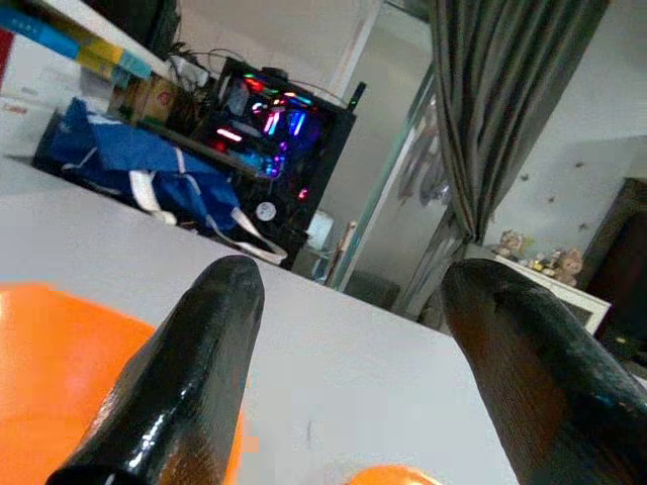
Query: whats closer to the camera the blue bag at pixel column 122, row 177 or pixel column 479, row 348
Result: pixel column 479, row 348
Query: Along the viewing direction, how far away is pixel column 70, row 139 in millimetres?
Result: about 797 mm
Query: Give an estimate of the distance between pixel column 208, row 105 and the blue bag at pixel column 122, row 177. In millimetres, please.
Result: about 469 mm
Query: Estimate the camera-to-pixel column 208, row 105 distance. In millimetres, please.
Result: about 1167 mm
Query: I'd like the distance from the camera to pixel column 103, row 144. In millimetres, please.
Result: about 773 mm
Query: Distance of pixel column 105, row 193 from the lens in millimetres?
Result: about 801 mm
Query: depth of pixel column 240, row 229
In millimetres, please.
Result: about 881 mm
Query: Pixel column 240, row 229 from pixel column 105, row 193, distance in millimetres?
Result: about 271 mm
